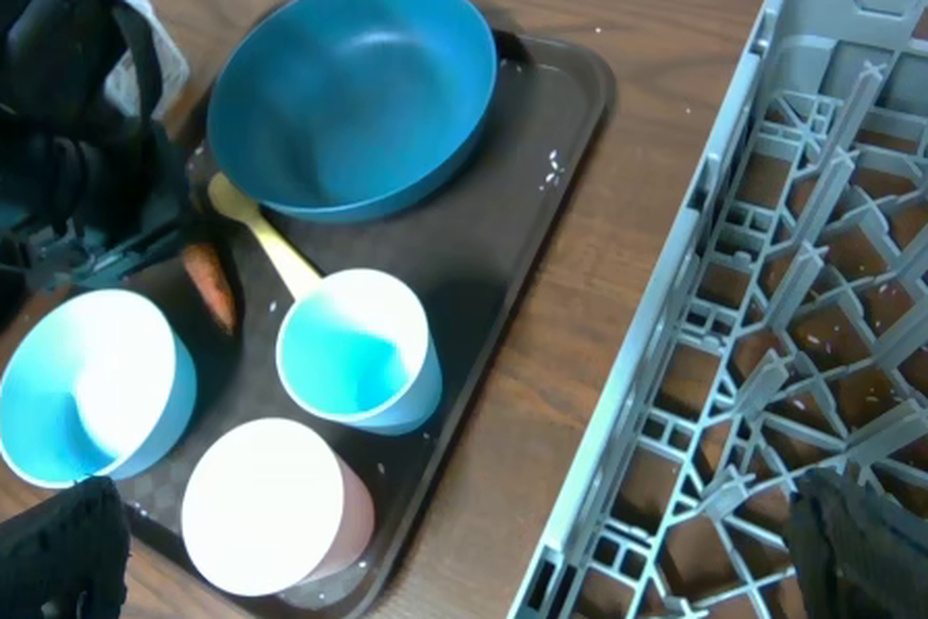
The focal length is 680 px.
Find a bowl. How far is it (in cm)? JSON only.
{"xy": [98, 385], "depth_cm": 44.8}
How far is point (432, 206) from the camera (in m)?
0.451
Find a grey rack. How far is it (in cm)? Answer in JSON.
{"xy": [872, 339], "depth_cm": 34.2}
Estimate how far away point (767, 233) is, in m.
0.376
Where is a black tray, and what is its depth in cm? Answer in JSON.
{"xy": [457, 246], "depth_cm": 43.5}
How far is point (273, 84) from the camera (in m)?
0.498
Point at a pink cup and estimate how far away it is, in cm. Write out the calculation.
Location: (277, 499)
Opposite edges: (246, 424), (299, 583)
Apparent size = sqrt((299 - 246)^2 + (583 - 424)^2) = 168 px
Real size ≈ 7.7 cm
Depth = focal length * real size / apparent size = 680 * 7.7 / 168 = 31.2 cm
